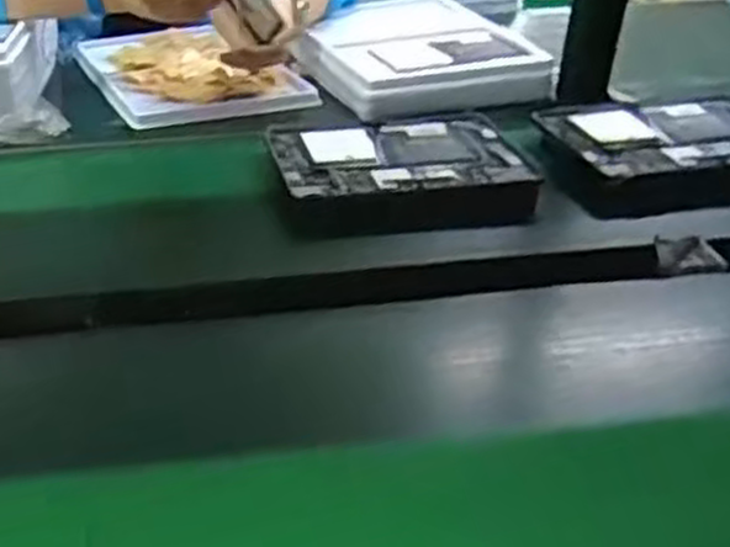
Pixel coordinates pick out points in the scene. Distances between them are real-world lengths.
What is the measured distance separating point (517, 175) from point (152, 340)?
414mm

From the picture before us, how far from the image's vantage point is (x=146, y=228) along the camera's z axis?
37.49 inches

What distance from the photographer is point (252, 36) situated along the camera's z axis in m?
1.071

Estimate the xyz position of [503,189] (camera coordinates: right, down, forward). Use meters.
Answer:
(0.131, -0.086, 0.988)

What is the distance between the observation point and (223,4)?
1058 millimetres

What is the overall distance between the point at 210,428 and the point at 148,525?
0.332 feet

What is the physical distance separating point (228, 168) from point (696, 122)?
54.3 centimetres

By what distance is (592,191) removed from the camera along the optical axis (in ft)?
3.409

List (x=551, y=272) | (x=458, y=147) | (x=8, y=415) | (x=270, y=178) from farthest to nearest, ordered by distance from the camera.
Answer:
(x=458, y=147)
(x=270, y=178)
(x=551, y=272)
(x=8, y=415)

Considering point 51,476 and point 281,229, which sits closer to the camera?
point 51,476

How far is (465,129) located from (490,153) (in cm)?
5.6

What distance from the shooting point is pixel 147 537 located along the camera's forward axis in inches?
30.81

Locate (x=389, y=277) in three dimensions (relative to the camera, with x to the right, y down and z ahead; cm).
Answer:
(1.6, 0.4, 84.2)

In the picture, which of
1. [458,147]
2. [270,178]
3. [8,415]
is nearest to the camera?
[8,415]

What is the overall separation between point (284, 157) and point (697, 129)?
1.535 feet

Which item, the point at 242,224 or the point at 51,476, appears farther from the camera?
the point at 242,224

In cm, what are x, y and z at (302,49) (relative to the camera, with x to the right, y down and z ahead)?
(-9.0, -30.7, 128.4)

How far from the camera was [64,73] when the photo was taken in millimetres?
1279

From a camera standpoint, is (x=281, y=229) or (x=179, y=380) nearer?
(x=179, y=380)

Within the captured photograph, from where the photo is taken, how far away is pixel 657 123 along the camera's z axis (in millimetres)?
1123

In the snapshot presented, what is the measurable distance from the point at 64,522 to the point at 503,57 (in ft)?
2.501

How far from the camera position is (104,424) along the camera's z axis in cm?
80.0

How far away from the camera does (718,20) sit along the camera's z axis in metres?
1.706
